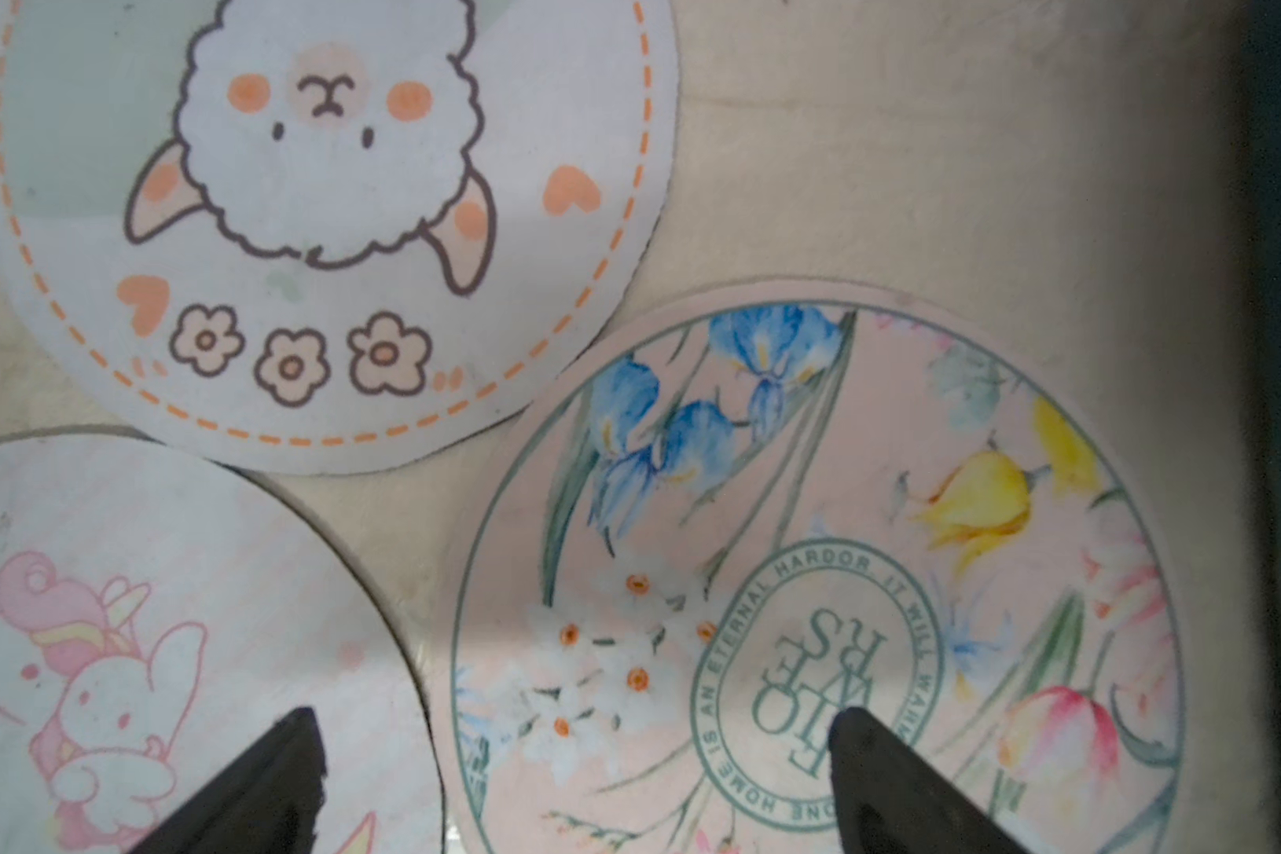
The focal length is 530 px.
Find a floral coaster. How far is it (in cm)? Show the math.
Pixel: (812, 550)
Opposite edges: (455, 601), (1169, 601)
Size in pixels = 1169 - 455 = 714 px
Real size ≈ 17.3 cm
Depth = focal length * real size / size in pixels = 530 * 17.3 / 714 = 12.8 cm
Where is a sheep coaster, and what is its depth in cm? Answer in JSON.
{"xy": [322, 222], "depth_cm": 13.5}
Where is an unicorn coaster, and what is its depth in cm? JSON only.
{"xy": [77, 672], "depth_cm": 13.3}
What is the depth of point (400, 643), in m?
0.133
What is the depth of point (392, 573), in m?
0.134
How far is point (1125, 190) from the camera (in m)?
0.132
